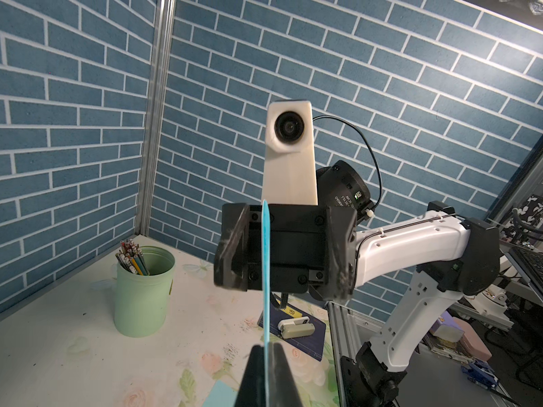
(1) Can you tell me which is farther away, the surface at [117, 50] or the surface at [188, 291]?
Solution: surface at [188, 291]
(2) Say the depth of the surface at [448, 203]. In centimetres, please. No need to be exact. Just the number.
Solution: 65
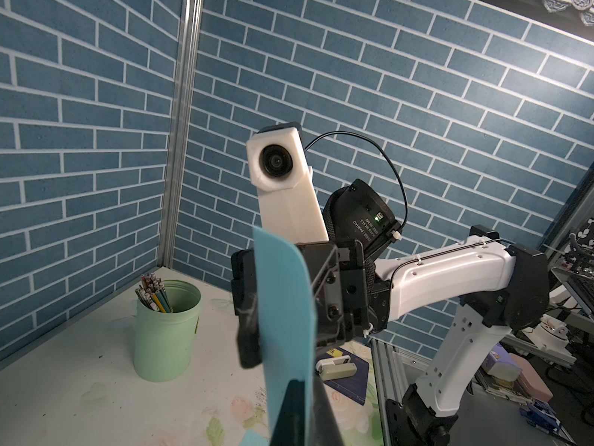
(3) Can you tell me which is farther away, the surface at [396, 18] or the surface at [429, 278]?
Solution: surface at [396, 18]
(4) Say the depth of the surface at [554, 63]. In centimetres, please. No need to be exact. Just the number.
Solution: 52
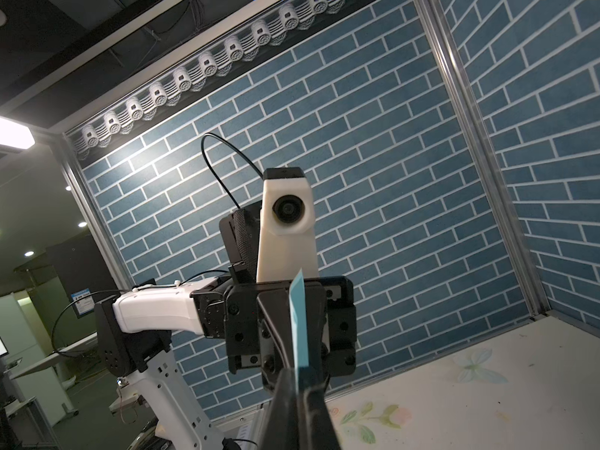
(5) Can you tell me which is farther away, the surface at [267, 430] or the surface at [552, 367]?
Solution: surface at [552, 367]
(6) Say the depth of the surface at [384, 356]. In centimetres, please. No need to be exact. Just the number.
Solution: 71
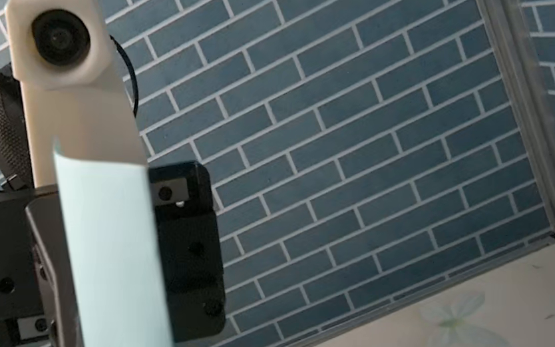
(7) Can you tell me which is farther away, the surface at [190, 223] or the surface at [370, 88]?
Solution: surface at [370, 88]
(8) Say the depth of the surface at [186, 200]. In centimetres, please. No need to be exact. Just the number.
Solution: 19
